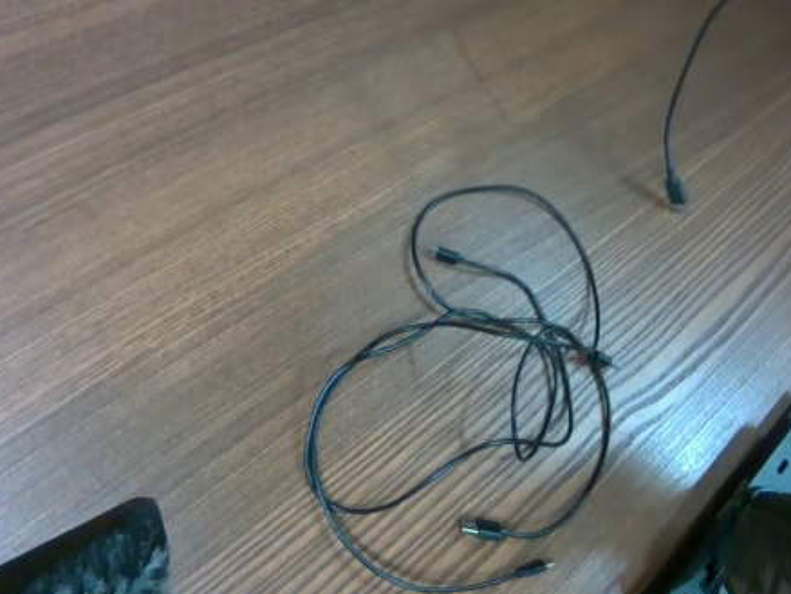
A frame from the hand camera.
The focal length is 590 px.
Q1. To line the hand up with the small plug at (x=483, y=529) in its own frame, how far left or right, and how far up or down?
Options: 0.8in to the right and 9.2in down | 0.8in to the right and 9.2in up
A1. 0.8in to the right and 9.2in down

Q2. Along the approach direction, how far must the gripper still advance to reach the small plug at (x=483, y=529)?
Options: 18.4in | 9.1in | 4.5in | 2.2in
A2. 9.1in

